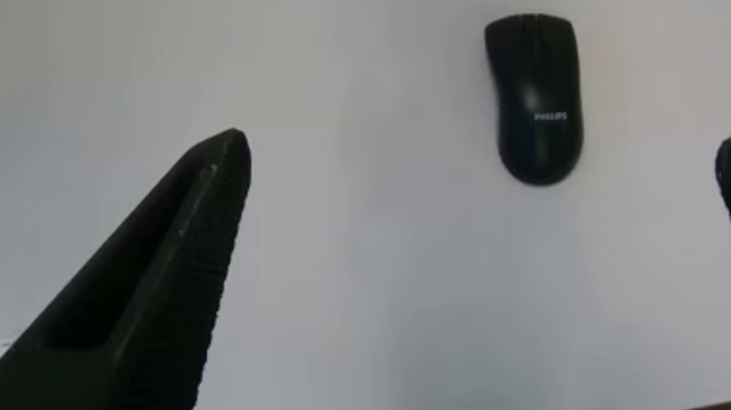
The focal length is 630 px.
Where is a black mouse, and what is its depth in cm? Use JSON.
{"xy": [530, 39], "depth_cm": 39.2}
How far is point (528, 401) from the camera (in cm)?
37.7
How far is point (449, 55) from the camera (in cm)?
41.7
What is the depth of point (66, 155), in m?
0.379
